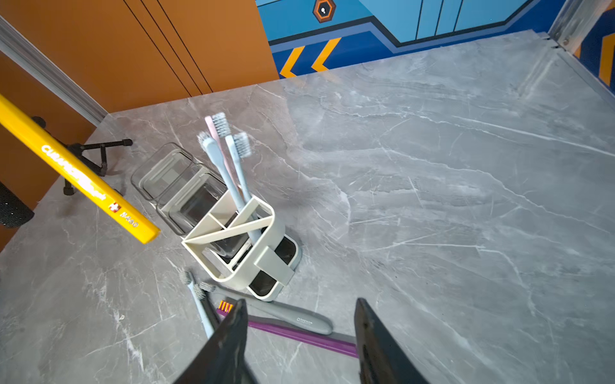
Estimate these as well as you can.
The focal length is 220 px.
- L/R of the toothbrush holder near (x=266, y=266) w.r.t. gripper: left
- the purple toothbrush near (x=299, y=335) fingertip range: 7.3 inches
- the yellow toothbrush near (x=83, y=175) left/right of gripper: left
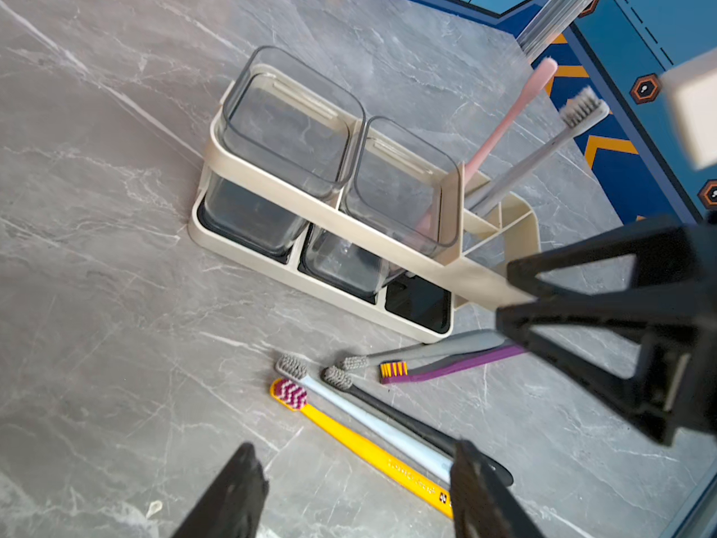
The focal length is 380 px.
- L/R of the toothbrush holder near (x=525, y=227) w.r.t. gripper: right
